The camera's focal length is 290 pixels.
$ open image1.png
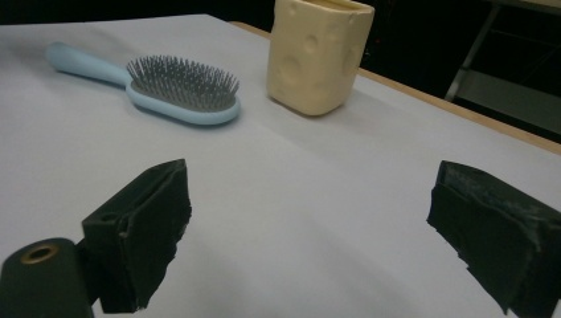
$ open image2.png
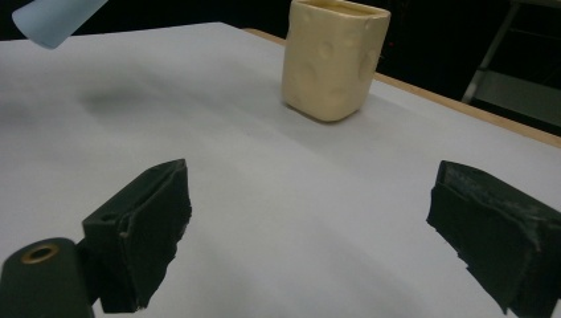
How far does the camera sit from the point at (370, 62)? 295 mm
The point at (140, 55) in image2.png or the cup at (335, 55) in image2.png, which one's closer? the cup at (335, 55) in image2.png
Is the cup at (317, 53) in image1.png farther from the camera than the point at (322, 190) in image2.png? yes
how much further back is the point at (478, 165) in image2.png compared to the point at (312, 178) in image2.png 43 mm
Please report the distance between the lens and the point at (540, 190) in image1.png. 271 mm
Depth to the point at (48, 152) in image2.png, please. 234 mm
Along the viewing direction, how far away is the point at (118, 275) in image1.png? 61 mm
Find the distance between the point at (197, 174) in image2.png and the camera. 231 mm
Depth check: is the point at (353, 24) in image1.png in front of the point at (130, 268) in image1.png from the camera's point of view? no
